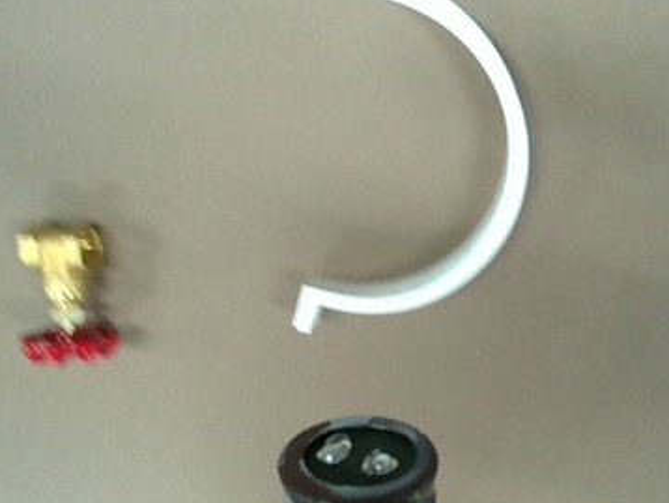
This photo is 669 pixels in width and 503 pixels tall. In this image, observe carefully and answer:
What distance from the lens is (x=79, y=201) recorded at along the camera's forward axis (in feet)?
1.344

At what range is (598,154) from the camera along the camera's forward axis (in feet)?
1.149

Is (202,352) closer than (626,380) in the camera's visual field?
No

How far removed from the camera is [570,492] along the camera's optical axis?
42.8 cm

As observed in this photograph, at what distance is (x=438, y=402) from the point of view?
1.375 ft

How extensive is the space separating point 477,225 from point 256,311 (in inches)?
5.28

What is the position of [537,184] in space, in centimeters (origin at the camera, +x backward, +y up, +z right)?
(-36.1, 3.4, 10.3)

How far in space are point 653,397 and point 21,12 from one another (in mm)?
388

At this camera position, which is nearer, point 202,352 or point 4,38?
point 4,38

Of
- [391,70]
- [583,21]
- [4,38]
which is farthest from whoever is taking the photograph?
[4,38]

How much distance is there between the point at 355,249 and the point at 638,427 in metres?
0.196

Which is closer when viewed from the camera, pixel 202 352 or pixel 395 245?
pixel 395 245

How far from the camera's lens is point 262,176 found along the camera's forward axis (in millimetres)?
386

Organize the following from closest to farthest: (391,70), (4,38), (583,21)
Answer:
(583,21), (391,70), (4,38)

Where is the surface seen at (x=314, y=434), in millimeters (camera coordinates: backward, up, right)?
(-145, -37, -4)

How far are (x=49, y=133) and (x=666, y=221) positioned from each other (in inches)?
12.68

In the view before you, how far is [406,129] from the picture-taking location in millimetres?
363

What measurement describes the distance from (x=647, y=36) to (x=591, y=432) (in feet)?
0.728

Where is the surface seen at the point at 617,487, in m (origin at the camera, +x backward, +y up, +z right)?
(-0.420, -0.144, 0.174)

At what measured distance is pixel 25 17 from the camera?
37.7cm

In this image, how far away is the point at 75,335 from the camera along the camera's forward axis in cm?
41.2

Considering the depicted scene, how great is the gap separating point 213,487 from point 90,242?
17.9 cm

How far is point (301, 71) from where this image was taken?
14.26 inches
